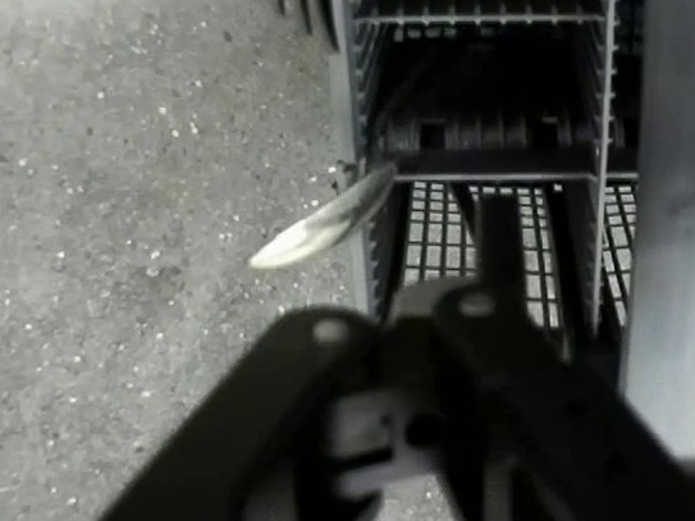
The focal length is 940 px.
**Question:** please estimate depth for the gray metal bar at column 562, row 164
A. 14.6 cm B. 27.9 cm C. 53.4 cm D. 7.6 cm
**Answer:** B

